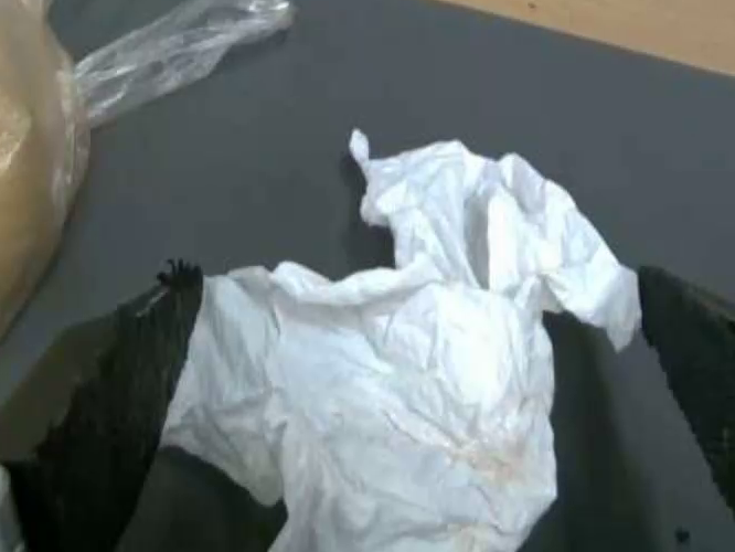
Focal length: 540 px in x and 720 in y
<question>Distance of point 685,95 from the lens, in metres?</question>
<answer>0.223 m.</answer>
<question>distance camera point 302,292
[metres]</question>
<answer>0.127 m.</answer>
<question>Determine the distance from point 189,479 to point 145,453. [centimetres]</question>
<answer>2.3 cm.</answer>
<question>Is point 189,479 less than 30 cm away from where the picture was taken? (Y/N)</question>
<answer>Y.</answer>
